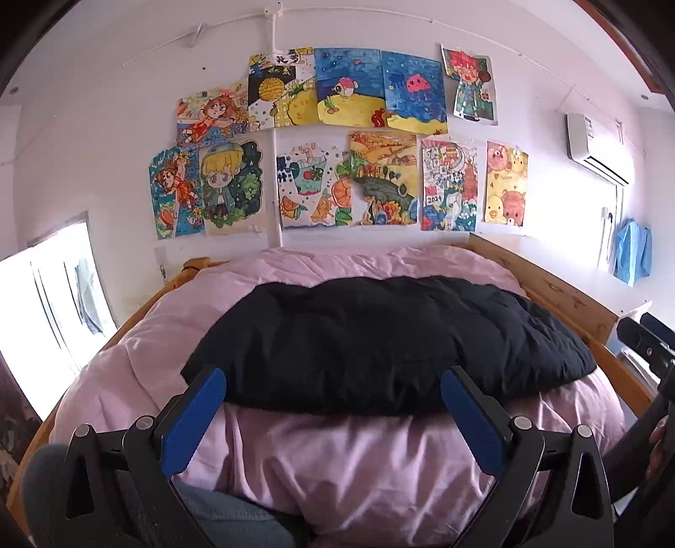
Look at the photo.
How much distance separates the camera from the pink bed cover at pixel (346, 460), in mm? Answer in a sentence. Seen from the camera, the pink bed cover at pixel (346, 460) lies at a depth of 218 mm.
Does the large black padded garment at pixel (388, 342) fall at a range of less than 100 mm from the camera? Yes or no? No
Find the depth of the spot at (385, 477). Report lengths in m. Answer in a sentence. In this image, the depth of the spot at (385, 477) is roughly 0.207 m.
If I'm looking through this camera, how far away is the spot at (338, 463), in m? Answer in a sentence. Relative to the camera, the spot at (338, 463) sits at a depth of 0.215 m.
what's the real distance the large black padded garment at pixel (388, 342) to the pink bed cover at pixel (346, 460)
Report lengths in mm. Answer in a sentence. A straight line from the large black padded garment at pixel (388, 342) to the pink bed cover at pixel (346, 460) would be 126 mm long.
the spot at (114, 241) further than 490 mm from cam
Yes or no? Yes
